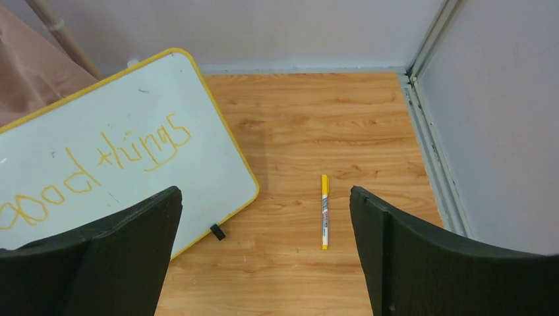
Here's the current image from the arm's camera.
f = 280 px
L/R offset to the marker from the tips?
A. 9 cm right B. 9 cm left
A
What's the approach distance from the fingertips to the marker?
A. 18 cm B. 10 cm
A
